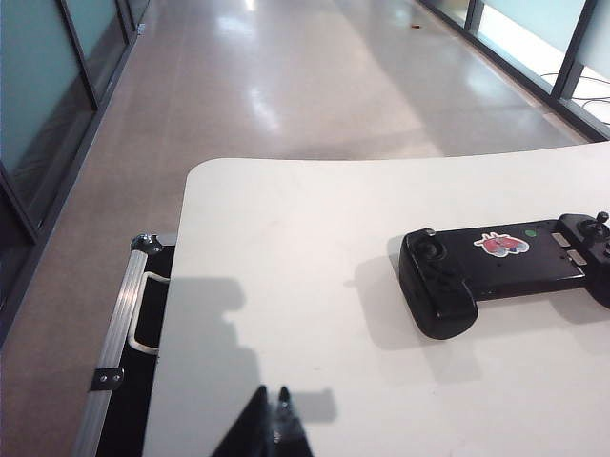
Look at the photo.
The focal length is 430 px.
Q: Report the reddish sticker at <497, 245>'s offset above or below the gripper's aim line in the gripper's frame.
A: You'd move 0.139 m down.
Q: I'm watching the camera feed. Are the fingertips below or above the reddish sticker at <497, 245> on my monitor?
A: The fingertips appear below the reddish sticker at <497, 245> in the picture.
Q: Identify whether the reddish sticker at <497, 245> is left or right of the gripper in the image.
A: Right for the reddish sticker at <497, 245>.
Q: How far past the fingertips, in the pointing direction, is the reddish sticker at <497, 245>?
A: Around 0.300 m to go.
